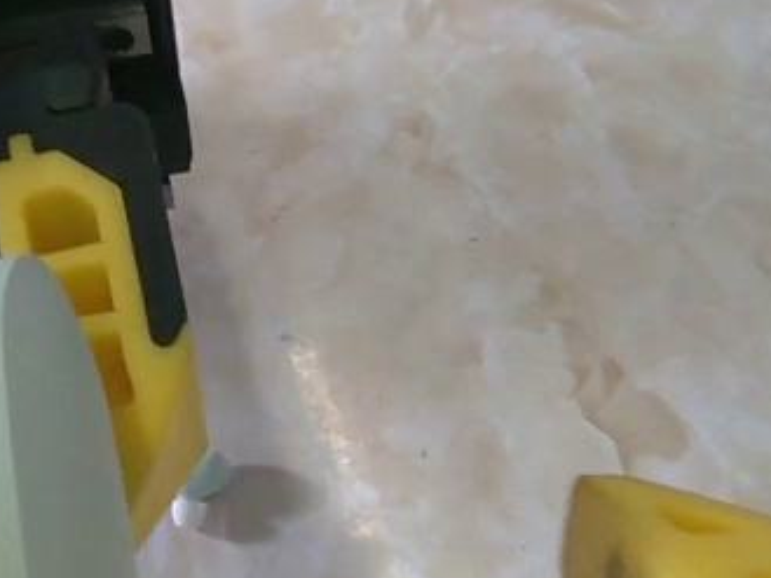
Q1. What forward distance along the gripper's axis separates the fingertips from the wireless bluetooth earbuds seen at (209,492), in cm?
A1. 17.1 cm

Q2. How much left-right adjustment before the fingers are lined up with the wireless bluetooth earbuds seen at (209,492), in cm?
A2. Left: 1.8 cm

